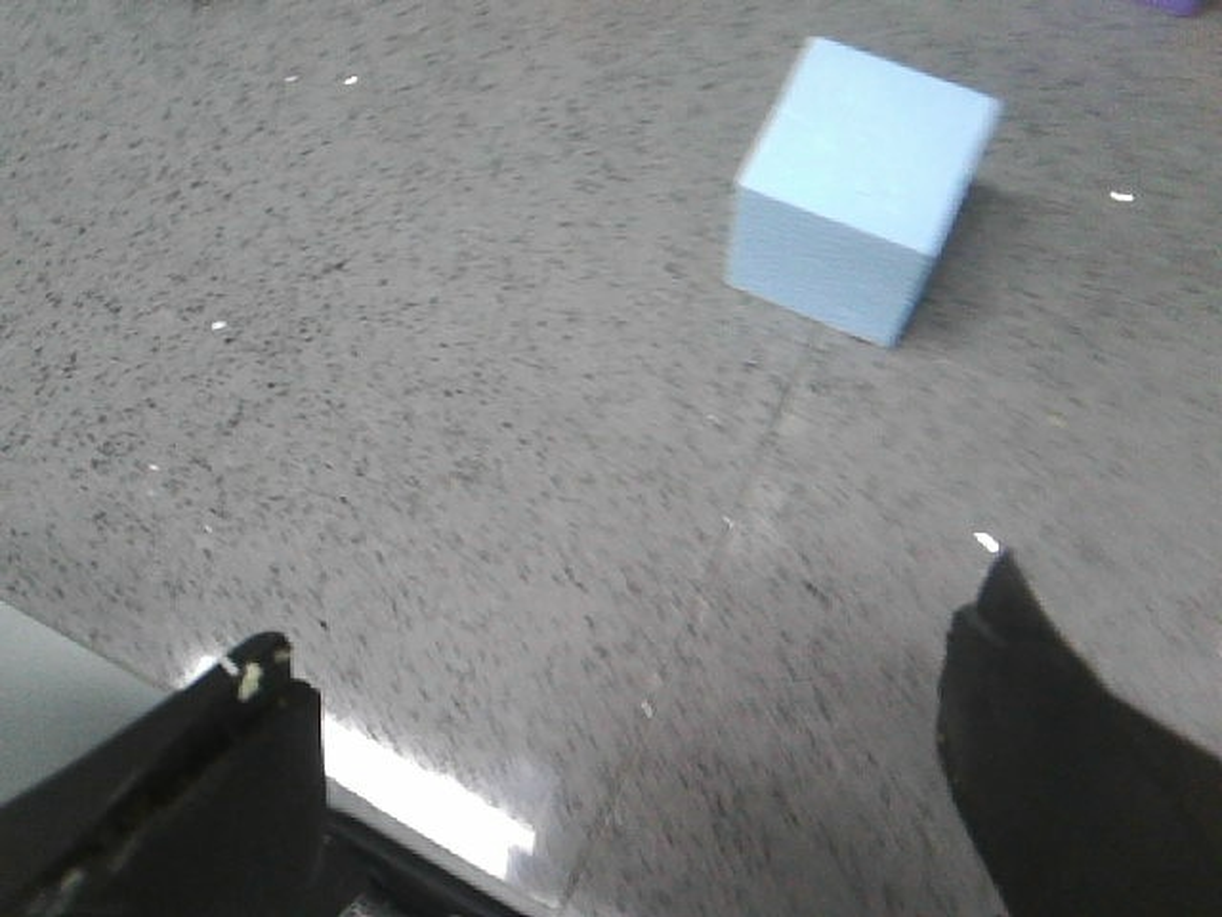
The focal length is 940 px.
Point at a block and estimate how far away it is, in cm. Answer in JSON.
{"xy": [860, 167], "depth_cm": 28.1}
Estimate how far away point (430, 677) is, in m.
0.288
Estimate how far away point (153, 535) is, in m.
0.309
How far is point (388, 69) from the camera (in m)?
0.371
